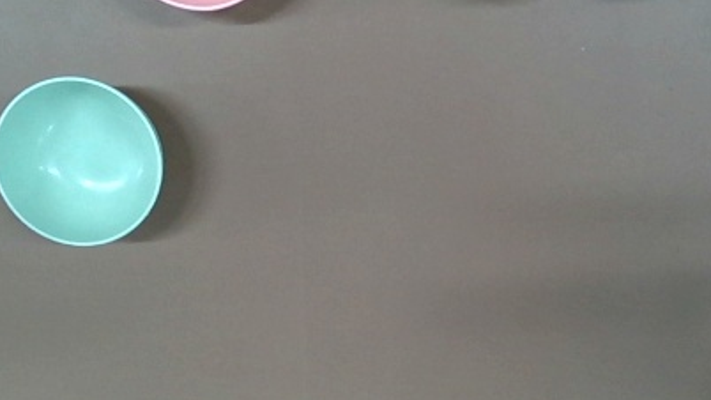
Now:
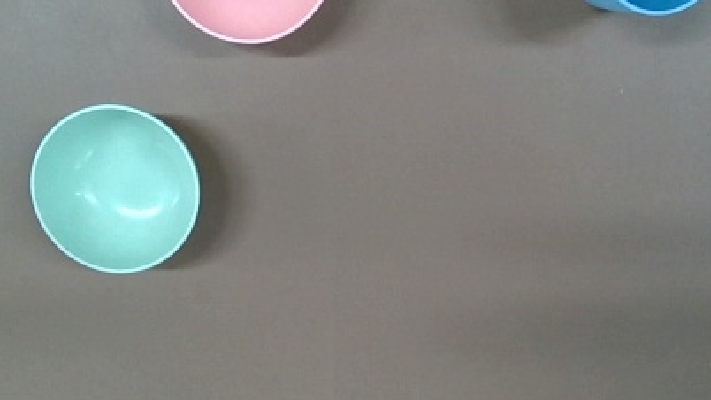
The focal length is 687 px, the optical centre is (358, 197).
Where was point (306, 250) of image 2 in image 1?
[274, 218]
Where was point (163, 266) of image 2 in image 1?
[130, 238]
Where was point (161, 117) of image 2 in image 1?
[122, 89]
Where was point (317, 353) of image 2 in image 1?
[288, 320]
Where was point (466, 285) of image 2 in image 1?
[433, 248]
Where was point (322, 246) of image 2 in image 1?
[289, 214]
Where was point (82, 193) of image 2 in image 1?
[45, 167]
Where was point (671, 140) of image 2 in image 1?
[633, 96]
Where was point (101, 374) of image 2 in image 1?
[75, 348]
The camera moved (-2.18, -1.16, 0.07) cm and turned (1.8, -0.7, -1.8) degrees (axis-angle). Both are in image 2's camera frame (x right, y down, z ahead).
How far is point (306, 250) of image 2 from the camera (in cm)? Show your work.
Match in image 1: (274, 218)
Lens distortion: small
Corrected for the turn = (274, 218) rotated by (-1.8, 0.7, 1.8) degrees = (281, 237)
Parallax in x = 281 - 306 = -25 px
Pixels from centre = 281 - 358 = -77 px
Depth = (focal length * move right - pixels from centre * move ahead) / parallax = (687 * (-2.18) - (-77) * 0.07) / (-25) = (-1497.66 - (-5.39)) / (-25) = -1492.27 / (-25) = 59.7 cm
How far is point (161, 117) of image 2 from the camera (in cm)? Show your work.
Match in image 1: (122, 89)
Lens distortion: small
Corrected for the turn = (122, 89) rotated by (-1.8, 0.7, 1.8) degrees = (136, 104)
Parallax in x = 136 - 161 = -25 px
Pixels from centre = 136 - 358 = -222 px
Depth = (focal length * move right - pixels from centre * move ahead) / parallax = (687 * (-2.18) - (-222) * 0.07) / (-25) = (-1497.66 - (-15.54)) / (-25) = -1482.12 / (-25) = 59.3 cm
